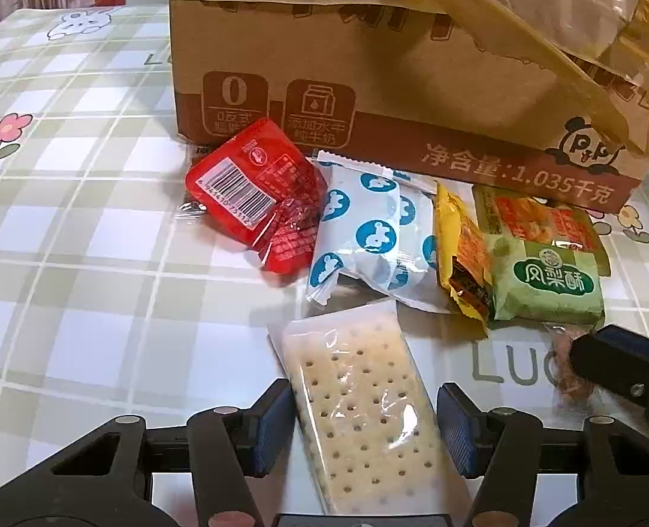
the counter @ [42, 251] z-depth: 0.196 meters.
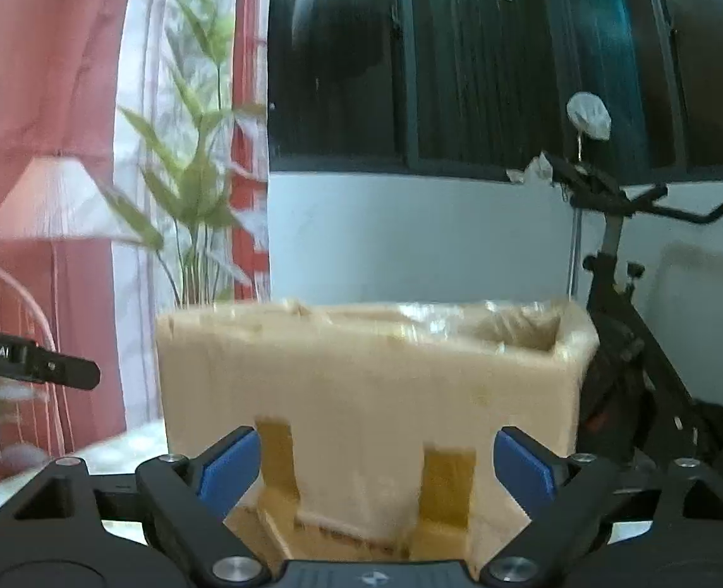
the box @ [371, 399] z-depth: 0.246 meters.
